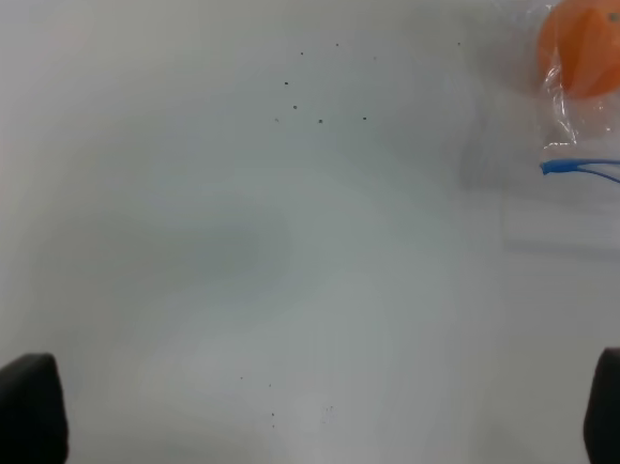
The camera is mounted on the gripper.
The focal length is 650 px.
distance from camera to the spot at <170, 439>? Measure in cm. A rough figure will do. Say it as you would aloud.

thirty-six centimetres

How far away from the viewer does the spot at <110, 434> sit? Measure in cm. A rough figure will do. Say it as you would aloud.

thirty-six centimetres

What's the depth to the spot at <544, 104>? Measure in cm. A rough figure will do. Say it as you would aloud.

forty-nine centimetres

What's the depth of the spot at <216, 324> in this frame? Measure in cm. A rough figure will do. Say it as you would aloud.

thirty-nine centimetres

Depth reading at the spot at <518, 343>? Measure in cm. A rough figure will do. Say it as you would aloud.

thirty-nine centimetres

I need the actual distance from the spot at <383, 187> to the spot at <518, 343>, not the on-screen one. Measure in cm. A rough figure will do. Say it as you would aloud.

thirteen centimetres

